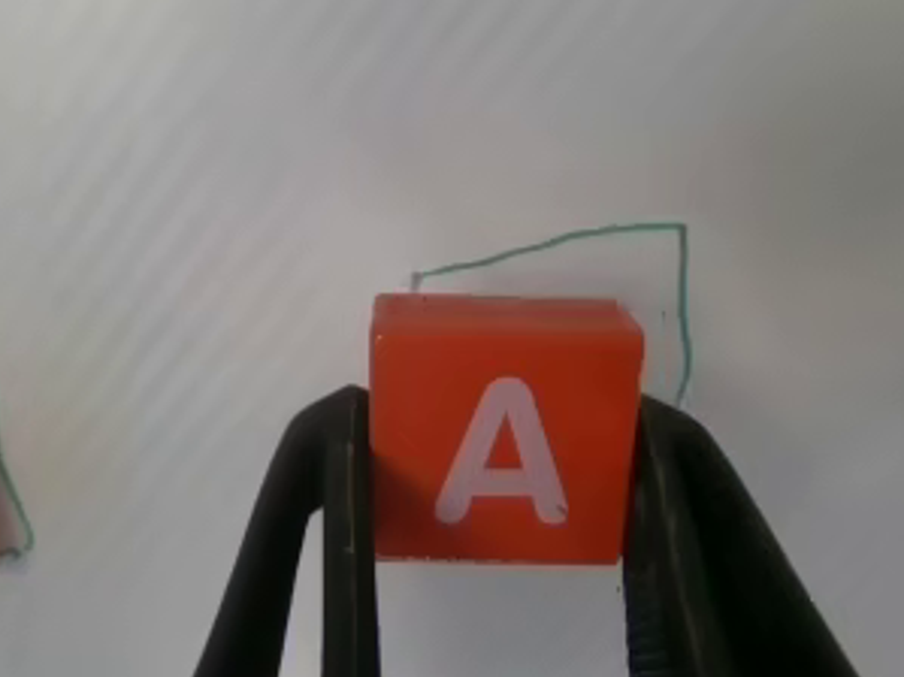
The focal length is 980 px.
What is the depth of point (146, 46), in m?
0.139
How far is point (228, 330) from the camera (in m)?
0.154
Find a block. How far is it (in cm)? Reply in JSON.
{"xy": [500, 373], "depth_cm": 11.1}
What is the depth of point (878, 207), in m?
0.145
